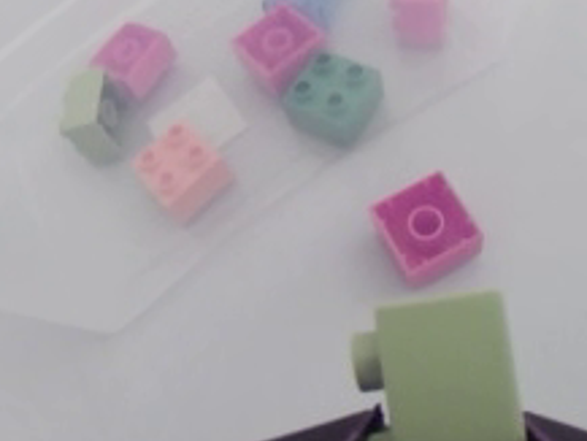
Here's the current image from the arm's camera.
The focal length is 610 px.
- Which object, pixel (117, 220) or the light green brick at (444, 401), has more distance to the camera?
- Pixel (117, 220) is further.
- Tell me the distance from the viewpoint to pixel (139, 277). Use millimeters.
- Around 243 millimeters.
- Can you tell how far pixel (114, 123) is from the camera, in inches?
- I'd estimate 6.4 inches.
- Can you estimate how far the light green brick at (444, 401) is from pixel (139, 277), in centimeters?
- About 17.8 centimeters.
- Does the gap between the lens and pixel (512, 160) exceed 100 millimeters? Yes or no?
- Yes.
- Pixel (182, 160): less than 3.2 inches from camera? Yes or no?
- No.
